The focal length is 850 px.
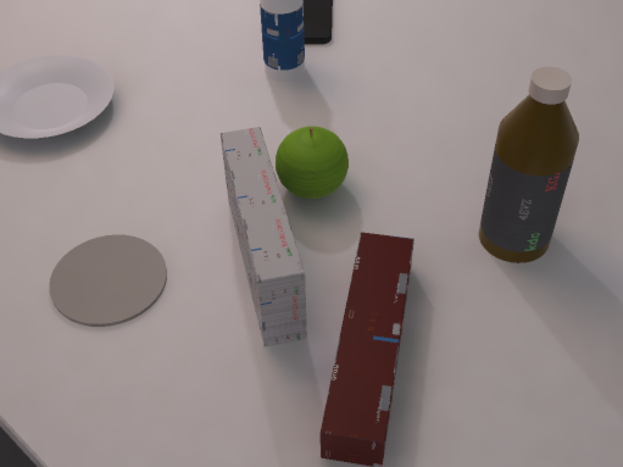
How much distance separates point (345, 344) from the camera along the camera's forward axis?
0.657m

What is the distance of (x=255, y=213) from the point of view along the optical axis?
68.9cm

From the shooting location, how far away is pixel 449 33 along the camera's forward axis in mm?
1007

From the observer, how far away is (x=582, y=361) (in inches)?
27.12

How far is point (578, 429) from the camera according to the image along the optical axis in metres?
0.646

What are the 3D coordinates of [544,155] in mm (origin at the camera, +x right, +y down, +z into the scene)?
(182, -61, 671)

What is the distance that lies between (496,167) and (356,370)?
0.209 metres

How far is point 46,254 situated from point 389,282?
31.8cm

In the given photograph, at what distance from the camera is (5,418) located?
2.161ft

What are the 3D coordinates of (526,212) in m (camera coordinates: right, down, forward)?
(0.179, -0.017, 0.715)

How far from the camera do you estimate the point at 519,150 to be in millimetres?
676

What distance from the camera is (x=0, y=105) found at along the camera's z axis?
91.2cm
